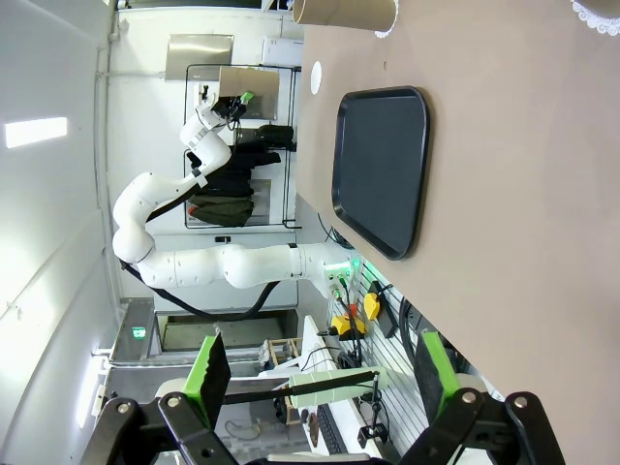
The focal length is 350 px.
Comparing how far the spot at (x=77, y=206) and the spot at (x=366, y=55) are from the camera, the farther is the spot at (x=77, y=206).
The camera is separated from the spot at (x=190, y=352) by 5.0 m.
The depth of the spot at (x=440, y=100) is 0.4 m.
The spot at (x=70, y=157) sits 2.8 m from the camera.
